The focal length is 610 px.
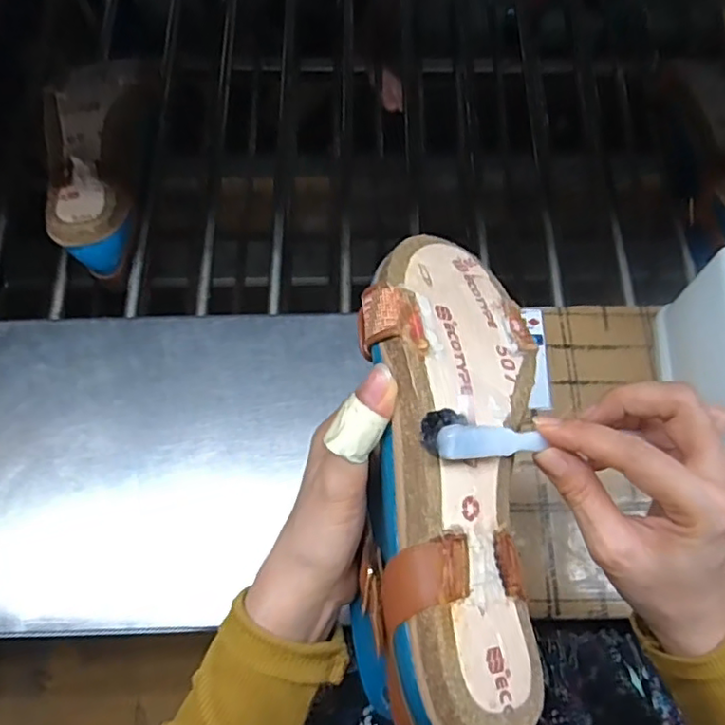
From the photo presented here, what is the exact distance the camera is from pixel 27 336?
1.649 ft

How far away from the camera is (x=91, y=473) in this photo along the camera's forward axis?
0.455 m

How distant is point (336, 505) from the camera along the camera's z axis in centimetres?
26.4

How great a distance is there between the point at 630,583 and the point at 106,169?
1.742 feet

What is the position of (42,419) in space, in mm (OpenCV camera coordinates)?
(-240, 44, 472)

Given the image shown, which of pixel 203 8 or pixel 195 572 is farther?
pixel 203 8

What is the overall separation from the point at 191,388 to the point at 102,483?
92mm

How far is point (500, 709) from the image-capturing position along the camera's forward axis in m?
0.227

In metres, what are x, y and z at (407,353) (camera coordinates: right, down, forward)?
(0.019, -0.004, 0.259)

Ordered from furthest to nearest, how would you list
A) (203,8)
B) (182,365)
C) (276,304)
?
(203,8), (276,304), (182,365)

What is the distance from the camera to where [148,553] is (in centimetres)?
43.5

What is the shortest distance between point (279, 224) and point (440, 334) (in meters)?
0.357

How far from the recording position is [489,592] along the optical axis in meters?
0.249

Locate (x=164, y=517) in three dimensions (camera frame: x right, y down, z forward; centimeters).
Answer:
(-14.2, 11.2, 44.3)

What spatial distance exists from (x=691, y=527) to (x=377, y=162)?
822 mm

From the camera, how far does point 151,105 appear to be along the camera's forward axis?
62.4 cm

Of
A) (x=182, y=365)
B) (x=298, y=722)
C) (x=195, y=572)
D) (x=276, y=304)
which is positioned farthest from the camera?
(x=276, y=304)

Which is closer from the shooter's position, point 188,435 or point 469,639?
point 469,639

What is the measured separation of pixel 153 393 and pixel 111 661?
89.0cm

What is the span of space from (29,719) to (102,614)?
937 millimetres

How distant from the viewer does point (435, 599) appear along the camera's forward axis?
0.236 meters

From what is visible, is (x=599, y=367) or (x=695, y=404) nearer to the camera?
(x=695, y=404)

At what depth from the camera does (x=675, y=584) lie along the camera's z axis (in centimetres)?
25.5
